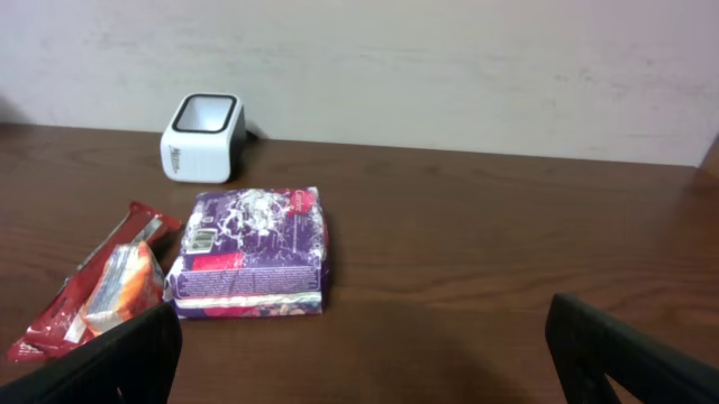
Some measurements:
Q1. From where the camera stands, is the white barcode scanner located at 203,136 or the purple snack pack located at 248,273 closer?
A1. purple snack pack

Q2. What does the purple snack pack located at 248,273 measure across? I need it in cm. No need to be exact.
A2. 11

